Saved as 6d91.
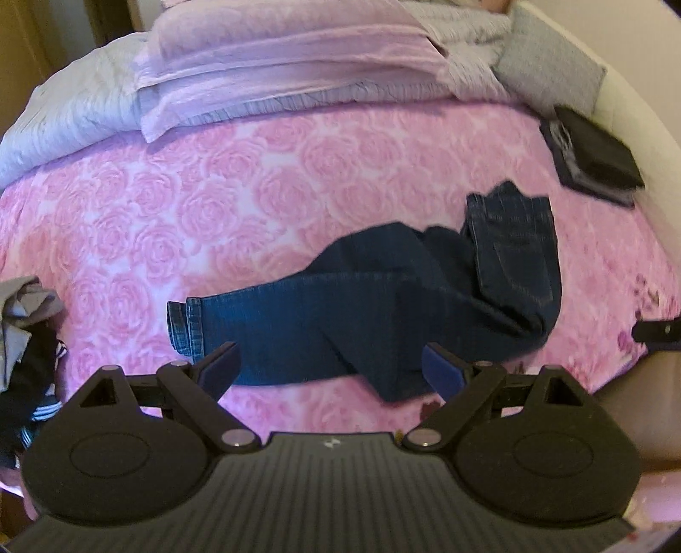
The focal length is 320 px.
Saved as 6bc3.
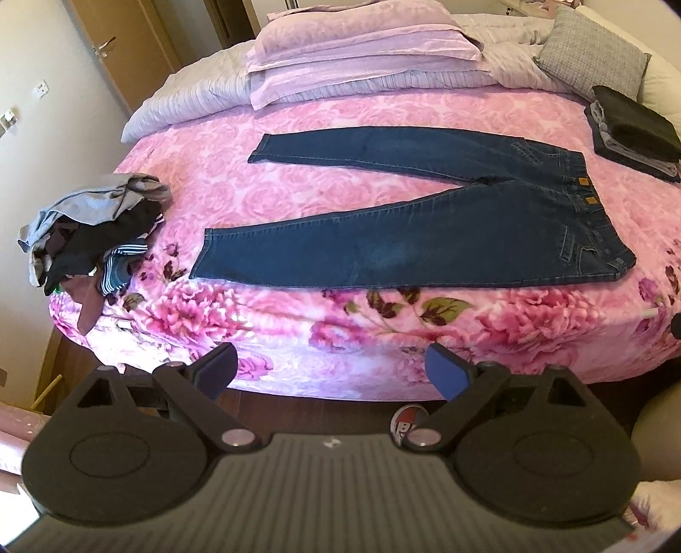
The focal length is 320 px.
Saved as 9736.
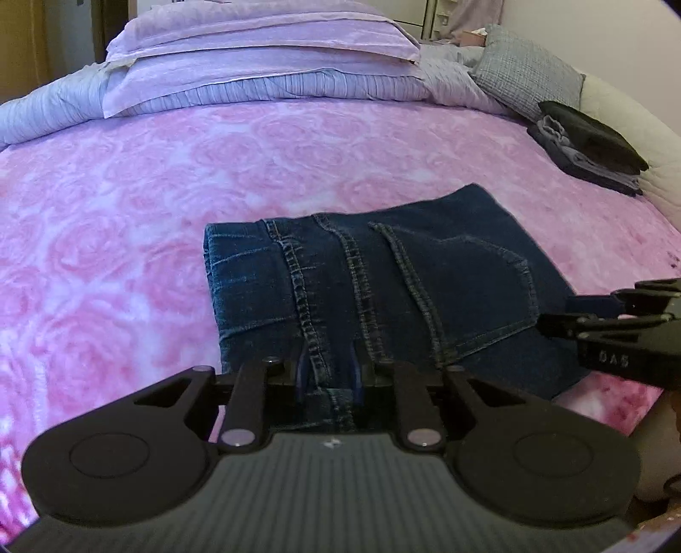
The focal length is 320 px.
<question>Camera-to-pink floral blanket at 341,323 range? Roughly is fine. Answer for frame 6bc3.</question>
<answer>506 millimeters</answer>
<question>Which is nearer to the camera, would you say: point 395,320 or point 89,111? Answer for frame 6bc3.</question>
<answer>point 395,320</answer>
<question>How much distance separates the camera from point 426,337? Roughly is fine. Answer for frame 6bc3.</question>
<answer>472 millimeters</answer>
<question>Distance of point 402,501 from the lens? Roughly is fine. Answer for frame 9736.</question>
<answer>44 millimeters</answer>
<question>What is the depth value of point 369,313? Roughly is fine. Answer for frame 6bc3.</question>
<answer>505 millimeters</answer>
